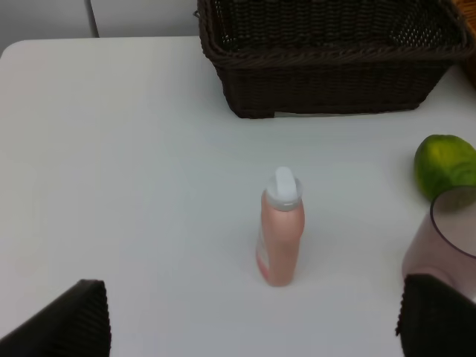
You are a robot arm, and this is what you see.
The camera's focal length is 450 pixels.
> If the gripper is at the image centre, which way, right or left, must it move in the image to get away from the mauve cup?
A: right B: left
B: left
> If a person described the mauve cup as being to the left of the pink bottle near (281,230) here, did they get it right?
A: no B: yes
A: no
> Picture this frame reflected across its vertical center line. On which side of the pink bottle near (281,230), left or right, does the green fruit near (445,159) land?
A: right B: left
B: left
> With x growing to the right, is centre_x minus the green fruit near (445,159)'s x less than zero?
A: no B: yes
B: yes
